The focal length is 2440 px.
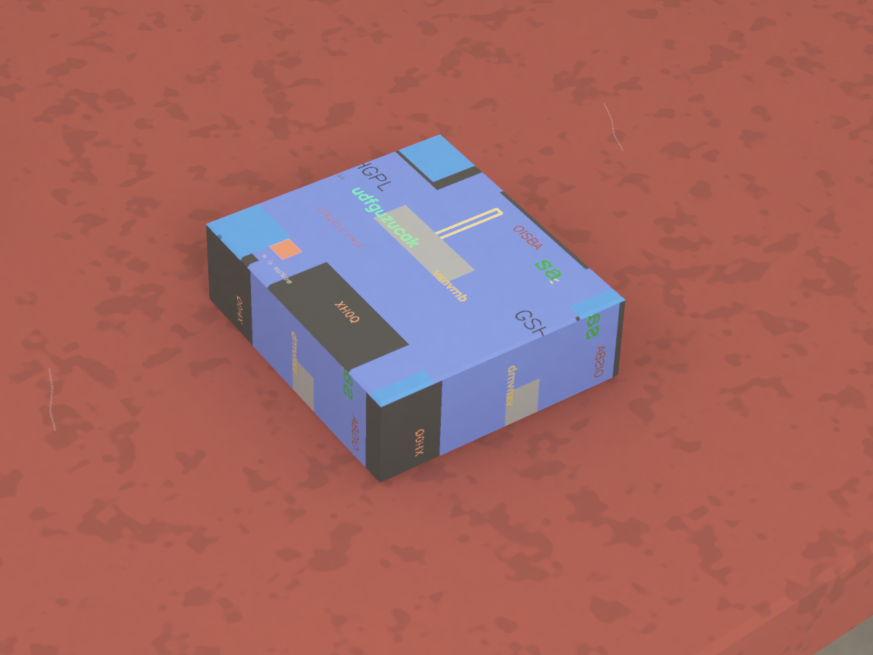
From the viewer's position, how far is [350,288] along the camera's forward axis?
623 millimetres

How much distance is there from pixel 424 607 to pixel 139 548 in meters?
0.071

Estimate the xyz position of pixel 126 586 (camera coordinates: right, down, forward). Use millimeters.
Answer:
(-74, 62, 580)

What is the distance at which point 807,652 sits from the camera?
0.603 metres

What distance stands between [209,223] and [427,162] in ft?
0.210

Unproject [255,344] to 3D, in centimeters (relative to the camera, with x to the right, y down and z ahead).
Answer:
(-4.8, 0.5, 64.3)

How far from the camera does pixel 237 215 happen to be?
0.644 meters

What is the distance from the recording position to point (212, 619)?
572 mm

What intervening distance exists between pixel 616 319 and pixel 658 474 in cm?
4.2

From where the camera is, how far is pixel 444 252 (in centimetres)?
63.5

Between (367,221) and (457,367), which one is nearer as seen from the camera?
(457,367)

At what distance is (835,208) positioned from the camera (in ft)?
2.289

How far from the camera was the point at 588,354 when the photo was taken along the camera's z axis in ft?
2.058

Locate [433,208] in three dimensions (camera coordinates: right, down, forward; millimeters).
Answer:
(-1, -32, 649)

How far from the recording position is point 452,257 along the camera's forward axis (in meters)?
0.633

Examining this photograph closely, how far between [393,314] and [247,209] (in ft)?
0.189

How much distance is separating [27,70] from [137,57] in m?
0.033

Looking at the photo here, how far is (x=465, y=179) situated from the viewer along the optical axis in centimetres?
65.9

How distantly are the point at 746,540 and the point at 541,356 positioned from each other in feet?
0.228
